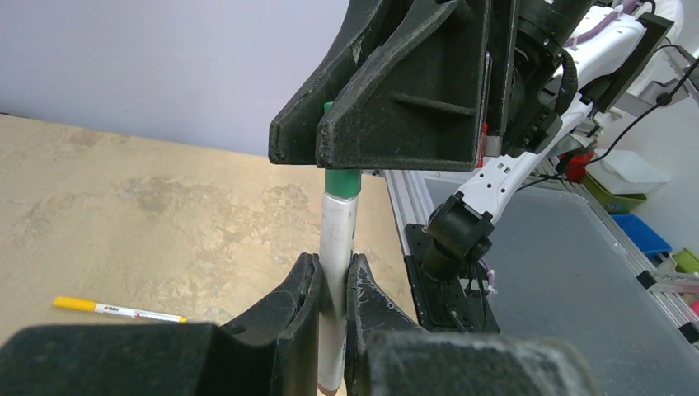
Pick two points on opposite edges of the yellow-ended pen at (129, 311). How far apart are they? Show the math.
Real size ~ 14.5 cm
Edges: (54, 300), (187, 320)
Apparent size = sqrt((187 - 54)**2 + (320 - 300)**2) = 134 px
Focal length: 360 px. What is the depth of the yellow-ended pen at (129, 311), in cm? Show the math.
Distance = focal length * real size / apparent size = 360 * 14.5 / 134 = 39.0 cm
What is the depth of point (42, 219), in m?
0.472
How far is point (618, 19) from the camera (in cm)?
36.9
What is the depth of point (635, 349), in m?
0.581
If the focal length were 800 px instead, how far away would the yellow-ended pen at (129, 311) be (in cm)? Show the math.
Distance = focal length * real size / apparent size = 800 * 14.5 / 134 = 86.6 cm
